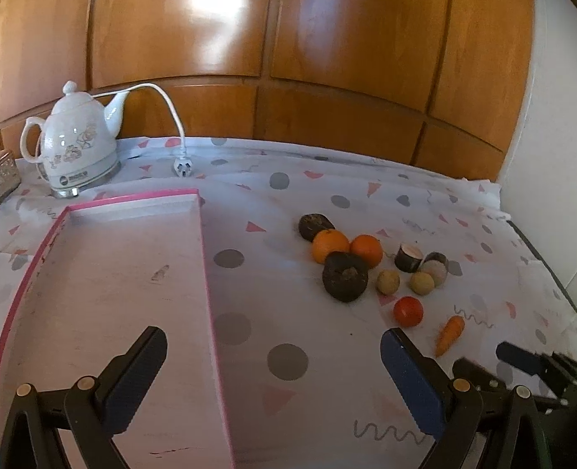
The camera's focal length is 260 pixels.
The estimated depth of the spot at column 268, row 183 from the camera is 39.1 centimeters.
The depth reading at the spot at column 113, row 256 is 22.4 centimeters.
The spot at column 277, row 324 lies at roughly 20.1 centimeters from the camera.
